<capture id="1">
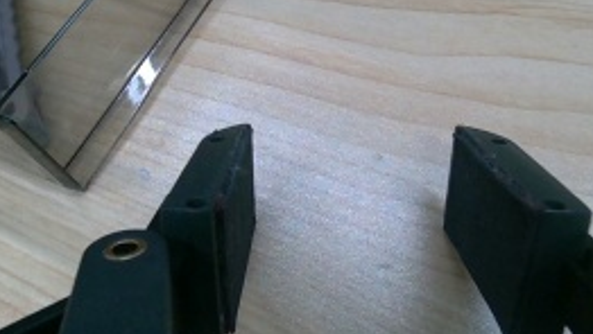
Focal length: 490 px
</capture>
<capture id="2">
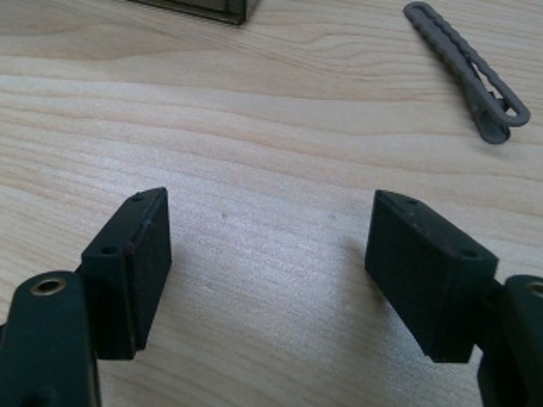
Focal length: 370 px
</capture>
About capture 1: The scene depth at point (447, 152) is 117 mm.
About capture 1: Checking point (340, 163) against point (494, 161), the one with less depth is point (494, 161).
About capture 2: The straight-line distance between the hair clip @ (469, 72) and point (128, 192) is 129 mm.
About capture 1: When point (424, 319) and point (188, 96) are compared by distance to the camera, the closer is point (424, 319).
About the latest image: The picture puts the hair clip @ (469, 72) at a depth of 141 mm.
